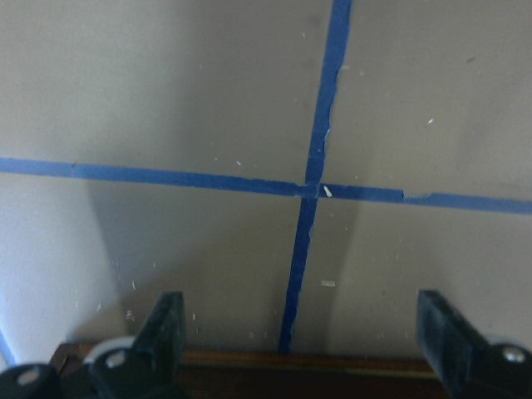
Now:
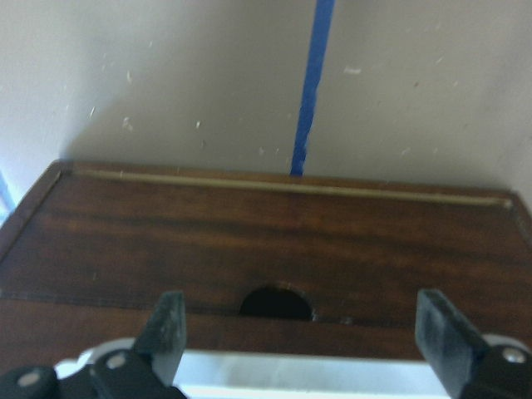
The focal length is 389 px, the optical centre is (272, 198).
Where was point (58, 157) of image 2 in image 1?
[64, 339]
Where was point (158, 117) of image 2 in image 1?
hidden
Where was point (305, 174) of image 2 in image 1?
[291, 351]
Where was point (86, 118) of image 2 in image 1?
[93, 311]
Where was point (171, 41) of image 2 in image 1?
[172, 262]
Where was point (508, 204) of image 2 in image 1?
hidden
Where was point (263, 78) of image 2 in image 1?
[251, 286]
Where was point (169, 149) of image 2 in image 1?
hidden
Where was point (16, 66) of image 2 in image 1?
[34, 276]
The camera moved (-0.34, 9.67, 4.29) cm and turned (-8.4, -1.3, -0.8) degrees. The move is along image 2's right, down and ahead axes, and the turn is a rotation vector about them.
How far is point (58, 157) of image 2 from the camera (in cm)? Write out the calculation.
Same point in image 1: (64, 339)
Lens distortion: small
With the camera's turn undone = (64, 339) rotated by (8.4, 1.3, 0.8) degrees = (82, 273)
Disparity in y = 273 - 157 = 116 px
Pixels from centre = 273 - 198 = 75 px
Depth = (focal length * move down - pixels from centre * move ahead) / disparity = (389 * 9.67 - 75 * 4.29) / 116 = (3761.63 - 321.75) / 116 = 3439.88 / 116 = 29.7 cm
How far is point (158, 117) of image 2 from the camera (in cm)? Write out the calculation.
Same point in image 1: hidden, so can't triangulate
Estimated depth ≈ 26.6 cm
